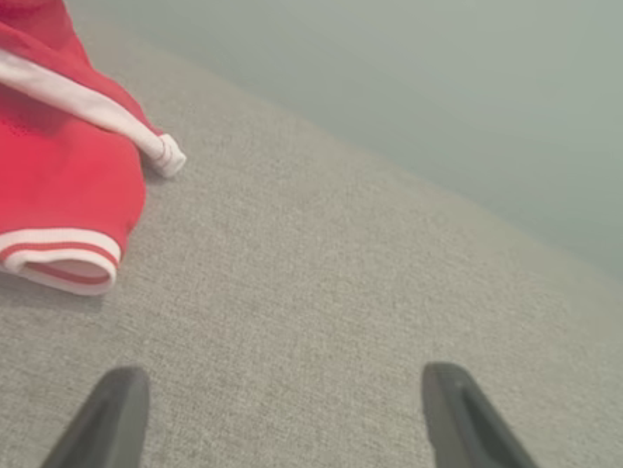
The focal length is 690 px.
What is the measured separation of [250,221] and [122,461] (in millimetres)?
235

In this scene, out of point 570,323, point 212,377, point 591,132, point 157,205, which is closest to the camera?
point 212,377

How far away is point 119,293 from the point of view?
0.799 ft

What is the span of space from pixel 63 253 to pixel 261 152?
7.18 inches

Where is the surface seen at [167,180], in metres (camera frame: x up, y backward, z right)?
(0.023, -0.312, -0.065)

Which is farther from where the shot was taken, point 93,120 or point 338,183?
point 338,183

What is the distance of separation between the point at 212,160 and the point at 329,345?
0.122 meters

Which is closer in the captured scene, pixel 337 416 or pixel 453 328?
pixel 337 416

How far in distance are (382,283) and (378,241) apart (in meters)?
0.039

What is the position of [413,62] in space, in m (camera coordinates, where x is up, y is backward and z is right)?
(0.173, -0.726, 0.102)

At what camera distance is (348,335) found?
0.286 metres

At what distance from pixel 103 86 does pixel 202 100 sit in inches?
4.97

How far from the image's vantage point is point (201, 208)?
30.6 cm

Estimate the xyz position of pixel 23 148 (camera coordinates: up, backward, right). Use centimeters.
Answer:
(3.0, -24.7, -10.3)

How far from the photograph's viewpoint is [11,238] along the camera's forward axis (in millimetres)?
214

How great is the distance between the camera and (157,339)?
0.769ft

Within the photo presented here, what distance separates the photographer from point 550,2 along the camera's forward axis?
686mm

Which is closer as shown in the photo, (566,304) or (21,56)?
(21,56)

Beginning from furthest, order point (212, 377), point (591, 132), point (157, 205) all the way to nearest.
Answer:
point (591, 132), point (157, 205), point (212, 377)

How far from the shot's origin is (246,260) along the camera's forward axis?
292 millimetres

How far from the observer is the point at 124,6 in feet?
2.323

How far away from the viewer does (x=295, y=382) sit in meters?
0.250

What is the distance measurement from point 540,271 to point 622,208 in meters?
0.442
